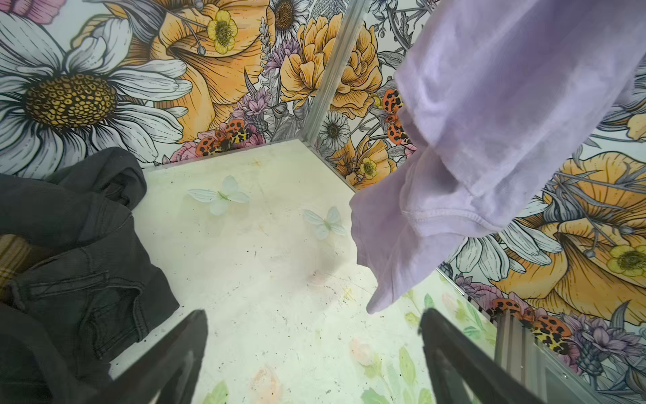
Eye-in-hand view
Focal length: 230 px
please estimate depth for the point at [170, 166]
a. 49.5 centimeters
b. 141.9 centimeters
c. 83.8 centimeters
a
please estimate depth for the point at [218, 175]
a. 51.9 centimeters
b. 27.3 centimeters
a
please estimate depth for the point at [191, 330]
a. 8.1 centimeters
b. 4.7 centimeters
a
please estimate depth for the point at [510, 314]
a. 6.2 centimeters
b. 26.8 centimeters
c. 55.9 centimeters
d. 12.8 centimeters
c
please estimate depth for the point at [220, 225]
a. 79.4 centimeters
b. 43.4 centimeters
b
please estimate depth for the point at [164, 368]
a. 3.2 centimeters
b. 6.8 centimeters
b
